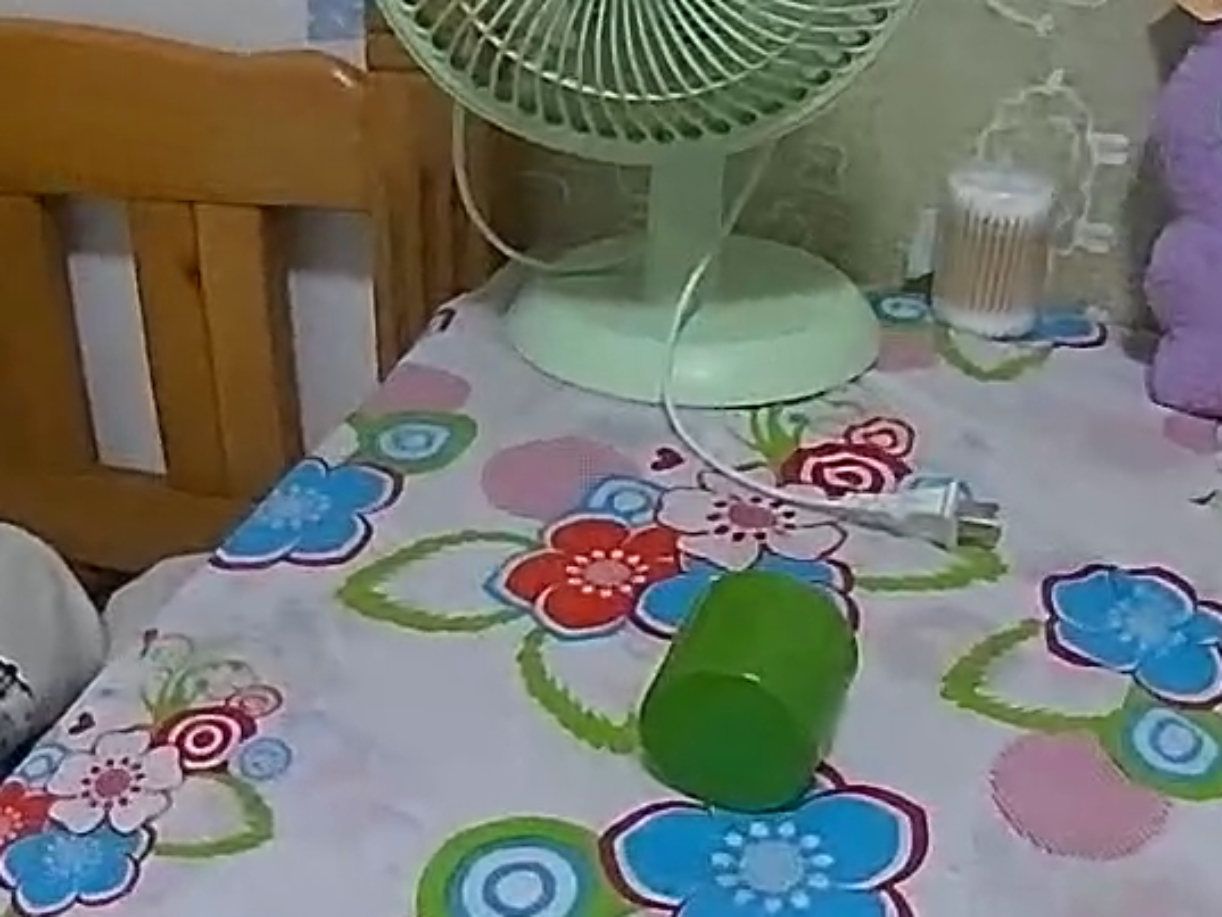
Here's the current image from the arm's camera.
Someone wants to drag the green cup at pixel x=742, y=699 to the cotton-swab jar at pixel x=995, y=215. Do they drag it right or left in the picture? -> right
With the camera as the reference point, is the cotton-swab jar farther or closer than the green cup? -> farther
If the robot picked up the cotton-swab jar, which way would it have to carry it in the image to reach the green cup, down or up? -> down
Check this for me: is the green cup narrower than 70 mm? -> Yes.
